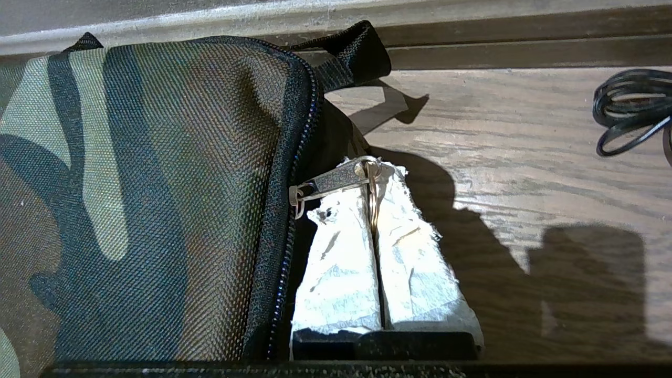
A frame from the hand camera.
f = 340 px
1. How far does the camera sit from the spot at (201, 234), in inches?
3.8
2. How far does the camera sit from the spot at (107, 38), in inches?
13.6
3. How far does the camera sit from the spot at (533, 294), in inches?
8.7
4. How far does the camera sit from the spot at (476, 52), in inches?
9.6
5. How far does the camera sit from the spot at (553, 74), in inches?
9.4
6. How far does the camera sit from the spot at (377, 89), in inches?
11.5
